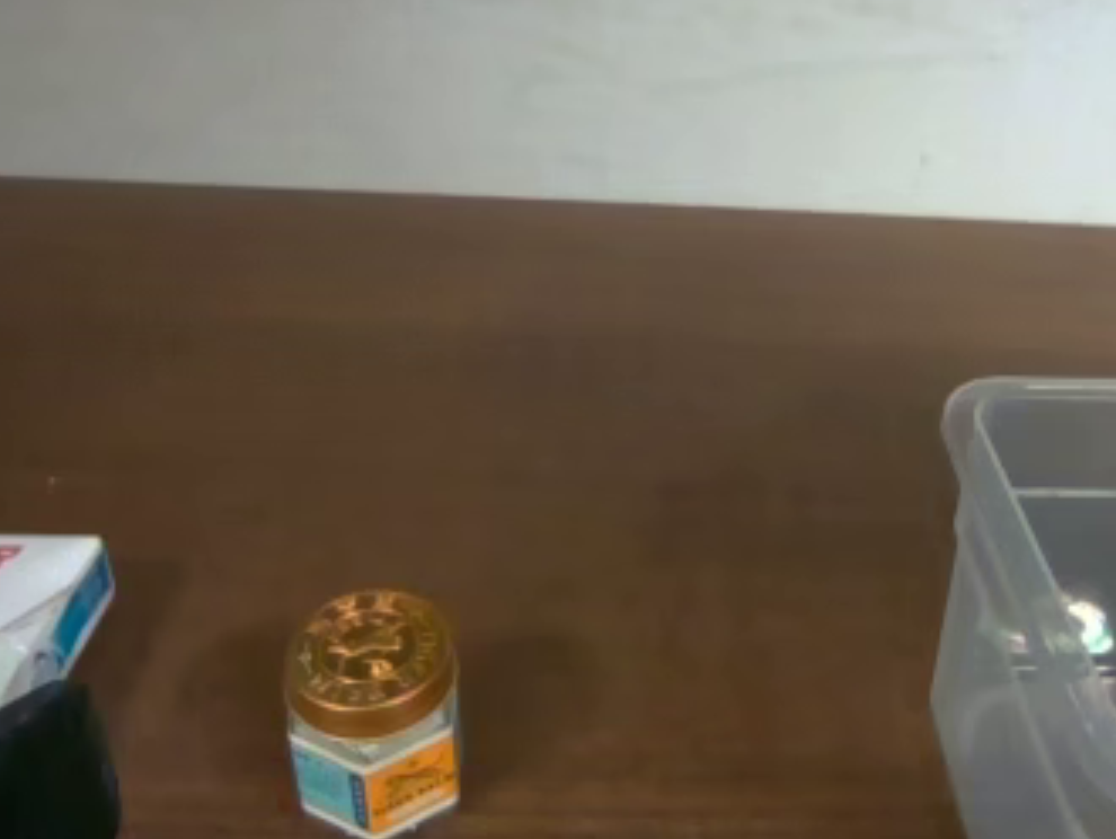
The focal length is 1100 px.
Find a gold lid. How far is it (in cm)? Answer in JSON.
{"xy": [366, 681], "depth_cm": 25.4}
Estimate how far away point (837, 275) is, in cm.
56.2
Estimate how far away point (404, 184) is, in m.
0.63
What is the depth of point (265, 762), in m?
0.29
